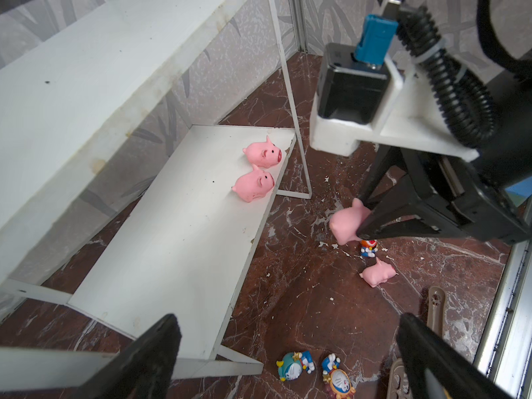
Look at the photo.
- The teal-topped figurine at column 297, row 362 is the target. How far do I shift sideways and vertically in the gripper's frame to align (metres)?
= 0.014 right, 0.231 down
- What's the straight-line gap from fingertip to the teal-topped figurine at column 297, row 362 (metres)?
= 0.259
